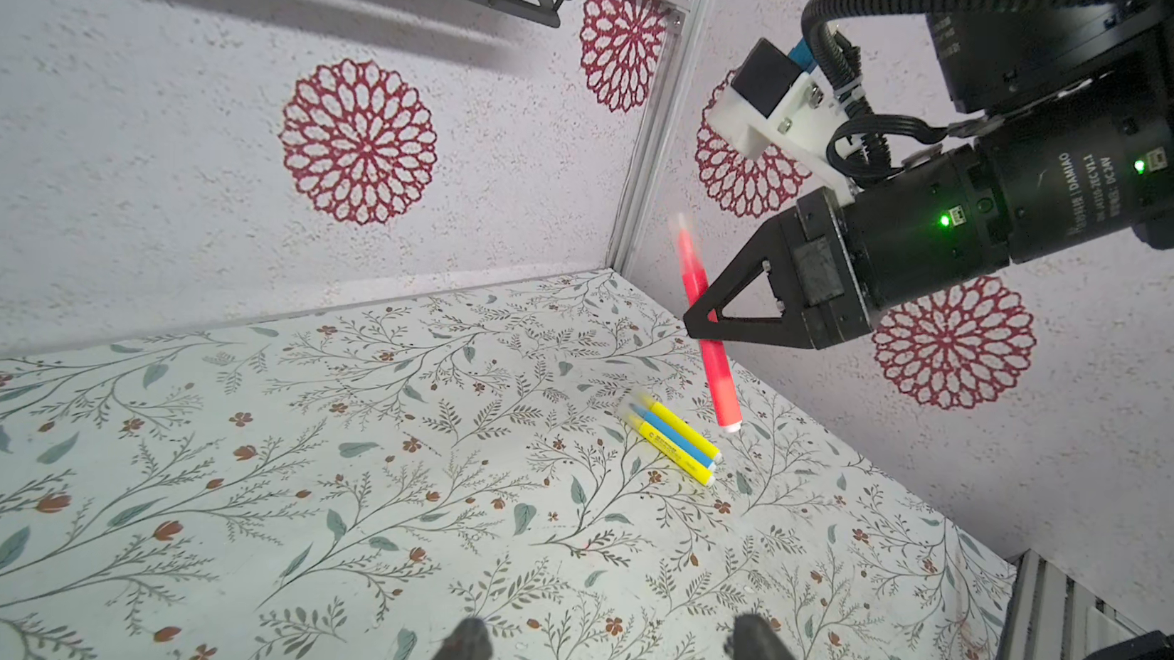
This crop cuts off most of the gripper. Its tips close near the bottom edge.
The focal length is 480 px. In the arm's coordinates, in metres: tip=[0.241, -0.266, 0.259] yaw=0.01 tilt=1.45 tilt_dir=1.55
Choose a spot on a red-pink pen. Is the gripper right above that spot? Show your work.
Red-pink pen: pixel (715, 358)
Spot straight below the gripper: below the image
Gap right in the image ~ 0.082 m
Gap up in the image ~ 0.202 m
Image right, in the arm's axes = (cos(yaw), sin(yaw)) = (cos(0.01), sin(0.01)) = (1.000, 0.010)
Image up, in the arm's axes = (-sin(yaw), cos(yaw)) = (-0.010, 1.000)
Move = gap right * image right + gap up * image up = 0.082 * (1.000, 0.010) + 0.202 * (-0.010, 1.000) = (0.080, 0.203) m
Goal = tip + move = (0.241, -0.266) + (0.080, 0.203) = (0.321, -0.063) m
Length of the move = sqrt(0.080**2 + 0.203**2) = 0.218 m
Lined up (within 0.02 m)? 0.218 >= 0.02, so no
